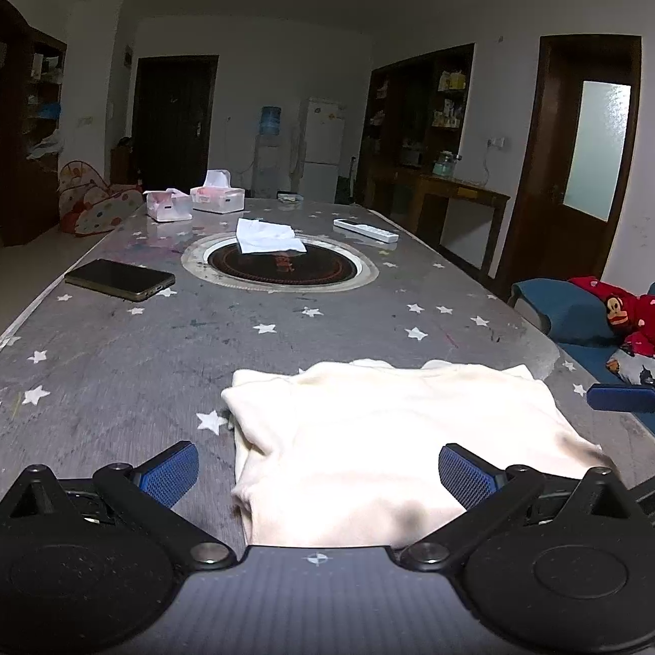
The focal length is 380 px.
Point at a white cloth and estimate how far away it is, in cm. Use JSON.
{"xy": [267, 237], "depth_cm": 66.6}
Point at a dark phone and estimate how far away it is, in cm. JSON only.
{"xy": [121, 279], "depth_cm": 42.7}
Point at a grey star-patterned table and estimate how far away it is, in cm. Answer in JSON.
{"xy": [126, 363], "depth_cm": 29.8}
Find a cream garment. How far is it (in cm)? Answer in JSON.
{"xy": [393, 433], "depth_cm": 22.8}
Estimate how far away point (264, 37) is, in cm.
342.2
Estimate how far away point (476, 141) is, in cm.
244.5
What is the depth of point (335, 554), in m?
0.060
